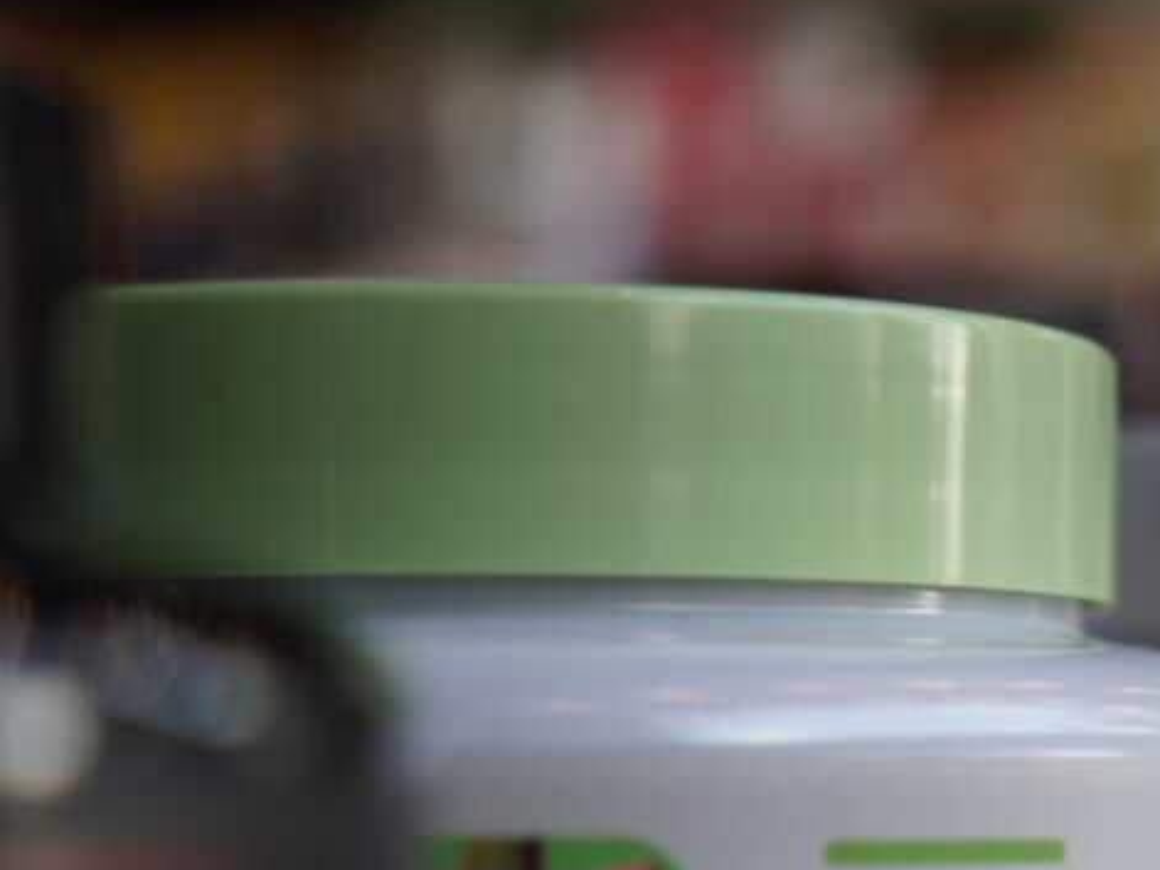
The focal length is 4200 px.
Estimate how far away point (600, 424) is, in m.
0.302
